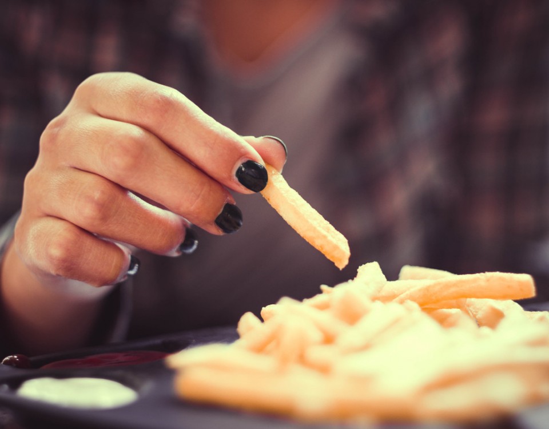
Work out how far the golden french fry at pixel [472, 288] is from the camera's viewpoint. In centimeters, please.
31.4 centimeters
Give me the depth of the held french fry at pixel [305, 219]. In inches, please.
12.7 inches
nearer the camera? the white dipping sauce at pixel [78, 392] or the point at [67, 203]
the white dipping sauce at pixel [78, 392]
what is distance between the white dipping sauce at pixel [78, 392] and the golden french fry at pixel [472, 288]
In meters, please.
0.151 meters
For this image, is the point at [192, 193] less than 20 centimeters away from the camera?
nope
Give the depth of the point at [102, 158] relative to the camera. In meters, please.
0.351 meters
